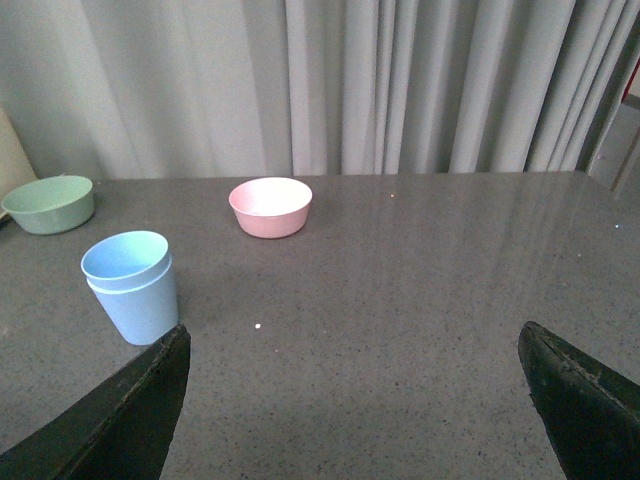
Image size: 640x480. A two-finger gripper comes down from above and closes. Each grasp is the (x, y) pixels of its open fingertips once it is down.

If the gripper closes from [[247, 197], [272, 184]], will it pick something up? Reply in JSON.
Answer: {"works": false, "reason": "finger_hits_object"}

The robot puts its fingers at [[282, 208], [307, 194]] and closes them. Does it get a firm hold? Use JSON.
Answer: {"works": true}

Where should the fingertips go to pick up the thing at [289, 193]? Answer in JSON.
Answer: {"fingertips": [[221, 211], [258, 212]]}

